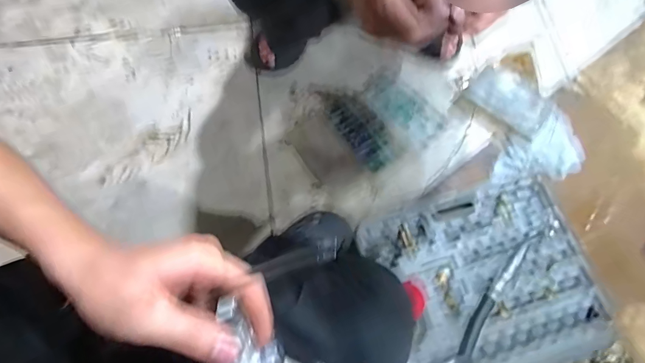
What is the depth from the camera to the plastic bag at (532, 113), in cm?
86.4
